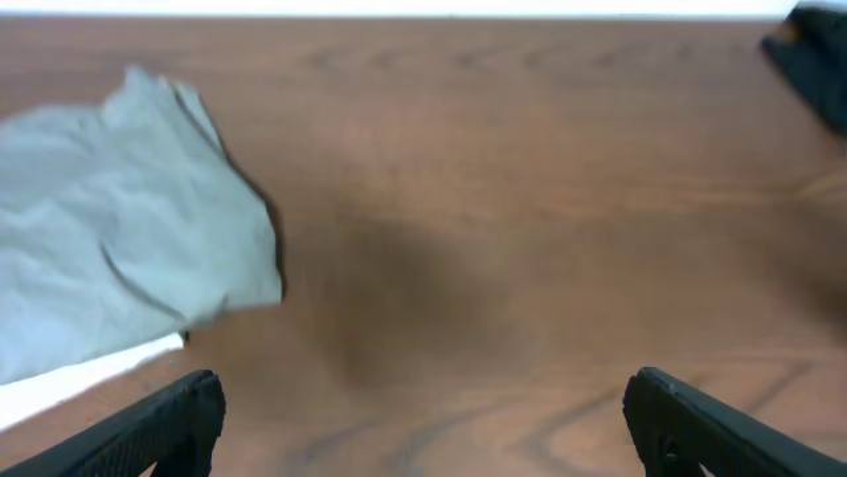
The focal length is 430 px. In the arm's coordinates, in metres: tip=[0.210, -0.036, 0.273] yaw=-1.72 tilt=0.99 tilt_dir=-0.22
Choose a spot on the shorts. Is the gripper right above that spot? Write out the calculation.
Shorts: pixel (119, 265)
Spot straight below the gripper: (387, 461)
Error right in the image ~ -0.212 m
Error up in the image ~ 0.126 m
Image right, in the arm's axes = (cos(yaw), sin(yaw)) = (cos(-1.72), sin(-1.72)) = (-0.149, -0.989)
Image up, in the arm's axes = (-sin(yaw), cos(yaw)) = (0.989, -0.149)
Move = error right * image right + error up * image up = -0.212 * (-0.149, -0.989) + 0.126 * (0.989, -0.149) = (0.156, 0.191) m
Target = tip + move = (0.210, -0.036) + (0.156, 0.191) = (0.366, 0.155) m
Distance to move = sqrt(0.156**2 + 0.191**2) = 0.247 m
Lined up (within 0.02 m)? 0.247 >= 0.02, so no
